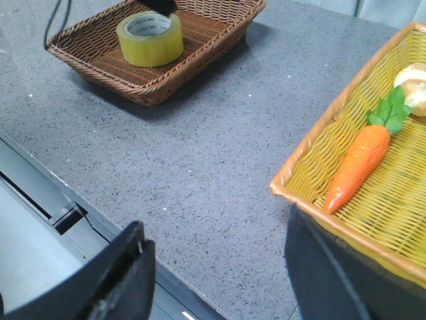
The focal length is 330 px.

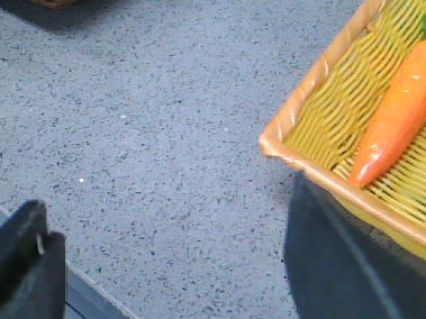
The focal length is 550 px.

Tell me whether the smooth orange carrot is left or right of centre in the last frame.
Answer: right
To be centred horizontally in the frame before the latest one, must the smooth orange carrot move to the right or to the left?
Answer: left
